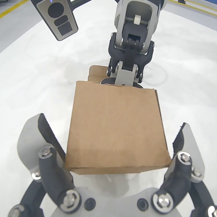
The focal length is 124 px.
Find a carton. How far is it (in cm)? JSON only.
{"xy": [115, 149], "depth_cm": 9.5}
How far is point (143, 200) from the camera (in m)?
0.058
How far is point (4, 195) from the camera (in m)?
0.130
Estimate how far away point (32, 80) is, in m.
0.210
